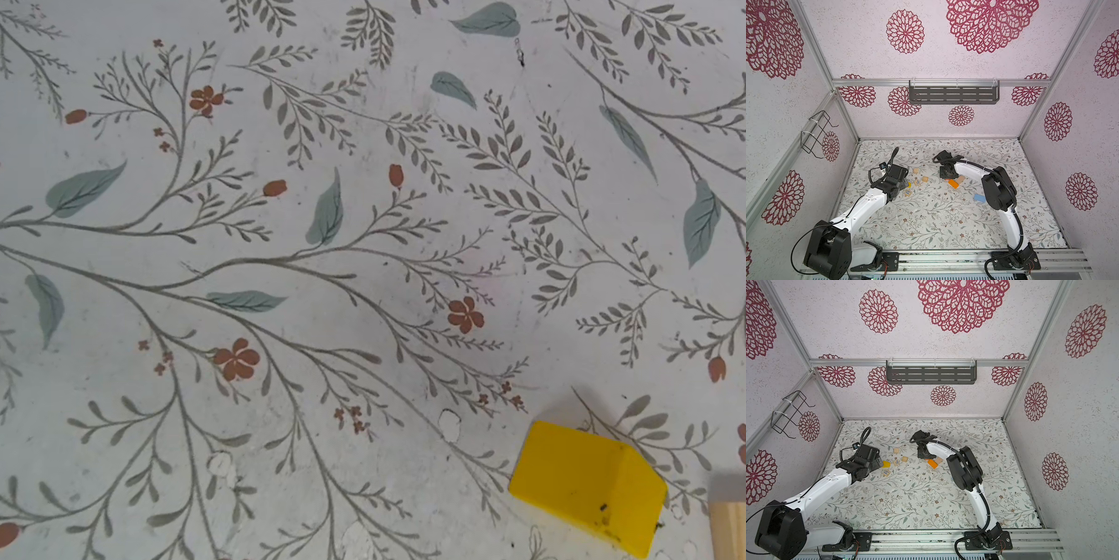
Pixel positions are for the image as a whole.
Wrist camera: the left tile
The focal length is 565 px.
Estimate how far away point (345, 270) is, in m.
0.23
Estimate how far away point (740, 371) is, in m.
0.24
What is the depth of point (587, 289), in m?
0.24
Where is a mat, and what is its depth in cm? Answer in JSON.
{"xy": [306, 109], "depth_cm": 24.4}
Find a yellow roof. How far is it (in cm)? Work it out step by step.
Position in the image: (589, 489)
Opposite edges: (523, 447), (660, 515)
Apparent span = sqrt((660 - 523)**2 + (515 - 447)**2) = 153 px
Physical span ~ 5.7 cm
Depth = focal length * physical span / apparent span = 565 * 5.7 / 153 = 21.0 cm
